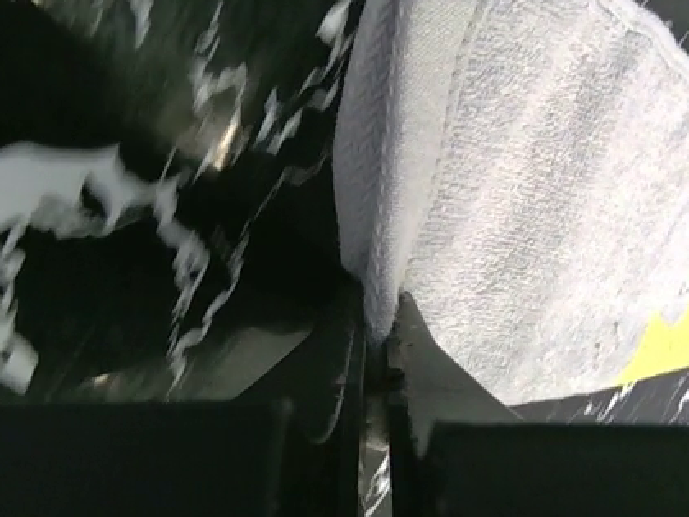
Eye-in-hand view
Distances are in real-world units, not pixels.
Tell me the distance between pixel (433,53) and pixel (565,176). 0.069 metres
Which object, pixel (33,309) or pixel (565,176), has more distance to the camera? pixel (565,176)
How far into the scene is pixel (688,151), counting from the camera? 0.222 metres
How far is pixel (456,404) from me, looking through this camera? 0.081 metres
Can you measure pixel (456,404) to pixel (171,77)? 0.066 metres
